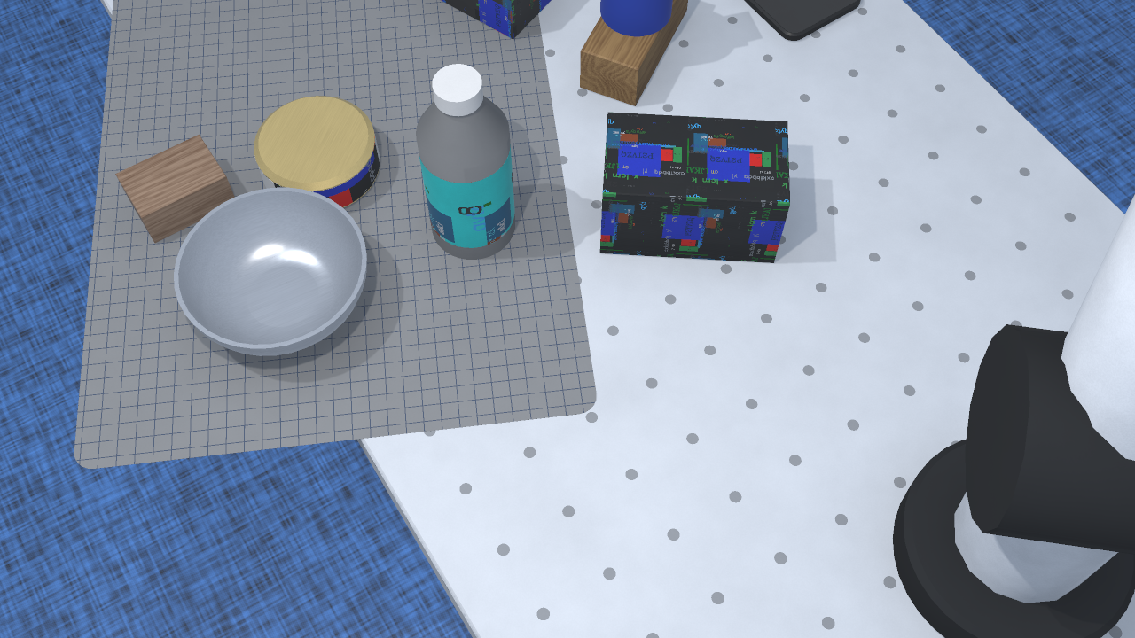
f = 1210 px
Operator: Using depth, how far is the point at x=559, y=405 from the box at x=694, y=187?
Robot: about 16.6 centimeters
Operator: Can you tell how far the bowl at x=271, y=271 is from the camera?
Robot: about 82.9 centimeters
Operator: Could you tell me how far apart the bottle at x=466, y=166 and the block at x=176, y=187 really are?
Robot: about 22.3 centimeters
